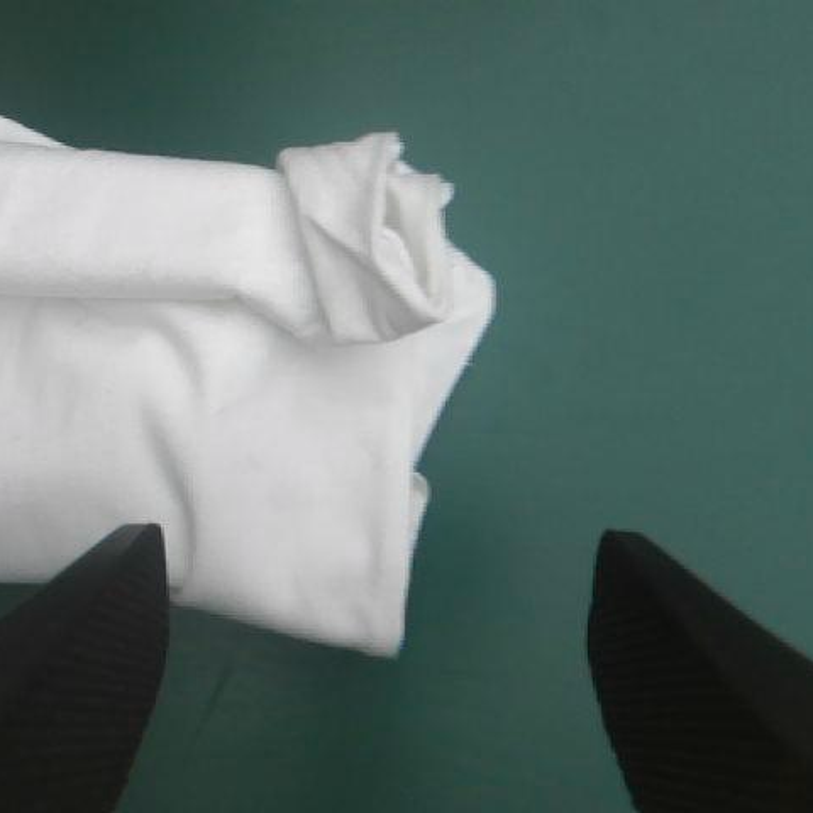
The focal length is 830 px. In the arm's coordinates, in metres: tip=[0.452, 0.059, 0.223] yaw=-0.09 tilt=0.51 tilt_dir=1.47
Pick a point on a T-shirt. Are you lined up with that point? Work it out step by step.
T-shirt: at (138, 390)
Spot straight below the gripper: (369, 543)
Error right in the picture ≈ -0.063 m
Error up in the picture ≈ 0.040 m
Picture right, in the arm's axes = (cos(yaw), sin(yaw)) = (cos(-0.09), sin(-0.09)) = (0.996, -0.090)
Picture up, in the arm's axes = (-sin(yaw), cos(yaw)) = (0.090, 0.996)
Move = error right × picture right + error up × picture up = -0.063 × (0.996, -0.090) + 0.040 × (0.090, 0.996) = (-0.059, 0.046) m
Goal = tip + move = (0.452, 0.059) + (-0.059, 0.046) = (0.393, 0.105) m
Distance to move = √((-0.059)² + 0.046²) = 0.075 m
Lined up (within 0.02 m)? 0.075 ≥ 0.02, so no
